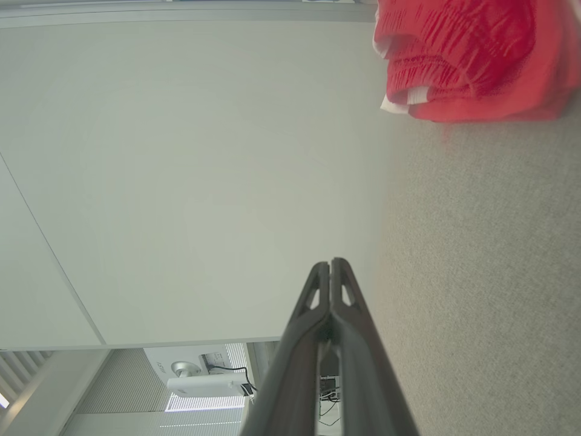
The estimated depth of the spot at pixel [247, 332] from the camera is 95.3 centimetres.
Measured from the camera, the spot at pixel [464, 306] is 22.0 centimetres away.
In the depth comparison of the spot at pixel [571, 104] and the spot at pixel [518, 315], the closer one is the spot at pixel [571, 104].
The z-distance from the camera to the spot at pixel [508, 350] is 17.2 centimetres.
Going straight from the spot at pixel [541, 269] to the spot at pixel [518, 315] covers 3.7 centimetres.
